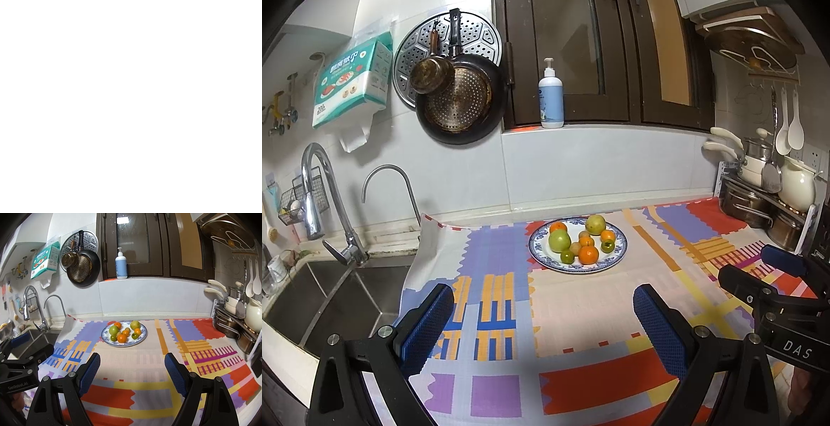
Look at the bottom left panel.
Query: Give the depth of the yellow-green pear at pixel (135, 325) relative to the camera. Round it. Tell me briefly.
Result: The yellow-green pear at pixel (135, 325) sits 48 cm from the camera.
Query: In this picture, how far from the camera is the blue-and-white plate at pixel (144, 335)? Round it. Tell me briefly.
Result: The blue-and-white plate at pixel (144, 335) lies at roughly 43 cm from the camera.
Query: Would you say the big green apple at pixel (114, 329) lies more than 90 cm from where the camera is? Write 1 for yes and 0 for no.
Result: 0
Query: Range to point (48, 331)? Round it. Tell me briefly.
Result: Relative to the camera, point (48, 331) sits at a depth of 57 cm.
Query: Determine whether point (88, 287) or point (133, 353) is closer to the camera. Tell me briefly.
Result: Of point (88, 287) and point (133, 353), the one in front from the camera's view is point (133, 353).
